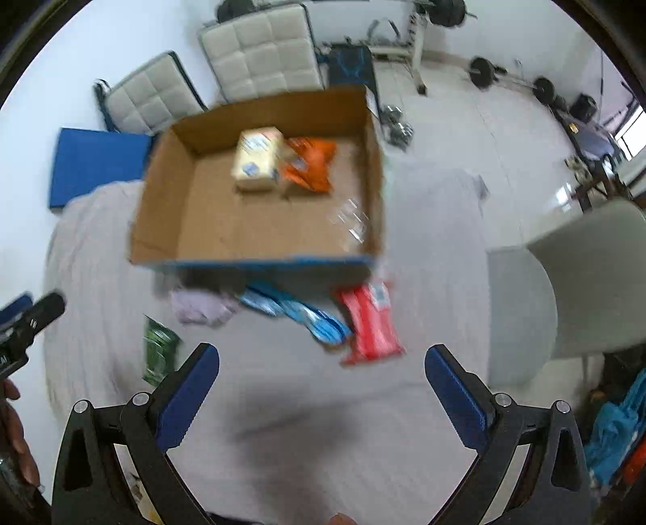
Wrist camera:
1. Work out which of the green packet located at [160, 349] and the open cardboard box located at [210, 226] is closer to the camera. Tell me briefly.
the green packet
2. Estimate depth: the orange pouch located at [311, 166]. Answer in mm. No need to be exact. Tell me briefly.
Approximately 302 millimetres.
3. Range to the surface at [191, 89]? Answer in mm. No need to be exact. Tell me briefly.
627 millimetres.
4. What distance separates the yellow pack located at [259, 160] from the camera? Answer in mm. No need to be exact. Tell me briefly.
Somewhere near 323 millimetres.
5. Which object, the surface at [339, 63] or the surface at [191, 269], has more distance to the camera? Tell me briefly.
That's the surface at [339, 63].
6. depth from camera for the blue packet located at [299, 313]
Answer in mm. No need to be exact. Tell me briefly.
Maybe 317 millimetres.
